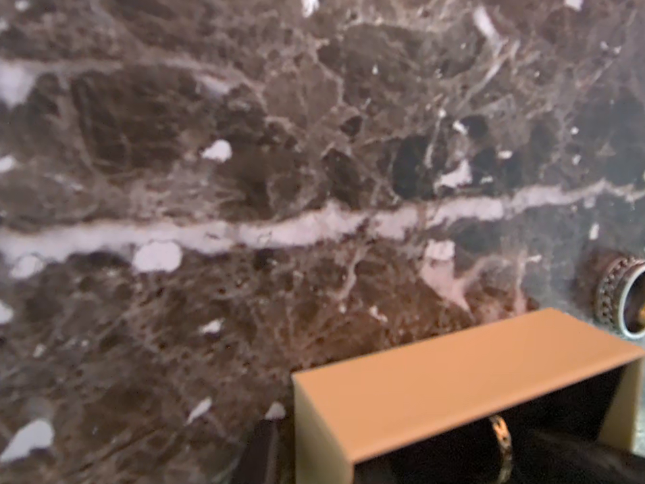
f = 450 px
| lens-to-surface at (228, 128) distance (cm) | 8.2 |
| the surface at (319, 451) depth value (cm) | 9.2 |
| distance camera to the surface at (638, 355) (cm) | 10.7 |
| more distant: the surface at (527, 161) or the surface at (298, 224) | surface at (527, 161) |
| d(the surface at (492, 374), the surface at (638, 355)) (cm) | 3.5 |
